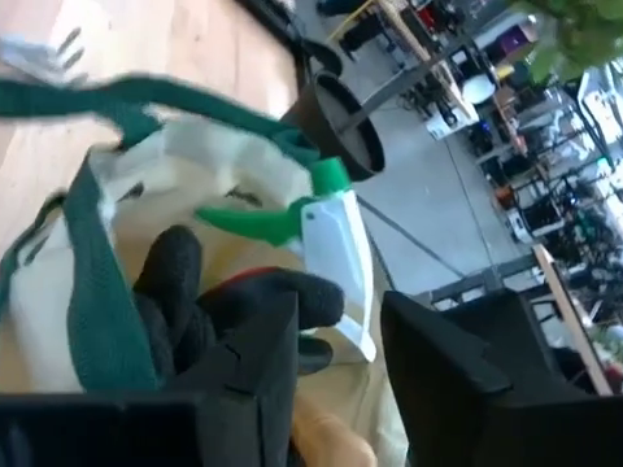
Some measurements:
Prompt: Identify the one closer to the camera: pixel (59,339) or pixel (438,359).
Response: Pixel (438,359).

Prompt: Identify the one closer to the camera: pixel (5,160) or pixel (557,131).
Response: Pixel (5,160).

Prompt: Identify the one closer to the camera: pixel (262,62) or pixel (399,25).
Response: Pixel (262,62).

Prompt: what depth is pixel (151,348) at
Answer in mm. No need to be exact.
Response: Approximately 98mm.

